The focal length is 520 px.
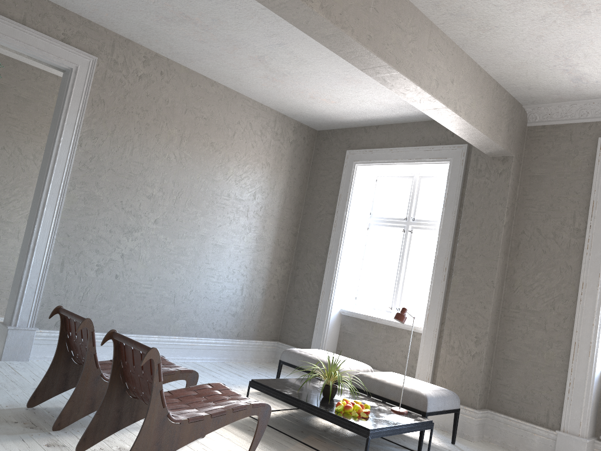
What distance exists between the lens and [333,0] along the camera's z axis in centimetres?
317

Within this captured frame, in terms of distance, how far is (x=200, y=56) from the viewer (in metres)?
5.47

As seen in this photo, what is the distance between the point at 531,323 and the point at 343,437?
6.86 ft

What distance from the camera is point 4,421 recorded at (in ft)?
10.7

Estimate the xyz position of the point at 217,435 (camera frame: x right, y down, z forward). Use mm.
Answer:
(-759, 1509, 3738)

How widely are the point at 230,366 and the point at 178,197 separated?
213cm

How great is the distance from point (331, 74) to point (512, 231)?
2429mm

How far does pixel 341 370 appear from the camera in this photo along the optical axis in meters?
4.99

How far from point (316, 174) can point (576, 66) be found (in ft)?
12.4

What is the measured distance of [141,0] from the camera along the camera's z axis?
4.47 metres

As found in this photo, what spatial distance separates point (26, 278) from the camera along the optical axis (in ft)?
15.7

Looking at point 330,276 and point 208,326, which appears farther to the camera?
point 330,276

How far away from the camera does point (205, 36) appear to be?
496 cm

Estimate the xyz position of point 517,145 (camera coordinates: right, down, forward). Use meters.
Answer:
(1.94, -0.80, 5.19)

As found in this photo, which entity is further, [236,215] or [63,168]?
[236,215]

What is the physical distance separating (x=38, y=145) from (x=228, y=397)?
206 inches

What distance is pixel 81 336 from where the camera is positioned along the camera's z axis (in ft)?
11.7

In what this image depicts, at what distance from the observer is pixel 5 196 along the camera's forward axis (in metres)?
6.71

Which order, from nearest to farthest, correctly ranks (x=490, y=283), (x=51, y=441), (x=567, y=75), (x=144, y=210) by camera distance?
(x=51, y=441)
(x=567, y=75)
(x=490, y=283)
(x=144, y=210)

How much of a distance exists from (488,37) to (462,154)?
1.85 meters

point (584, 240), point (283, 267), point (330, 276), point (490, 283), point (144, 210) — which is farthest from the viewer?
point (283, 267)

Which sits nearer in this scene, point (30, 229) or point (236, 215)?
point (30, 229)

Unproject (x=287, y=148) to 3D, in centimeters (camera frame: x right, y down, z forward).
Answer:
(-48, -104, 705)
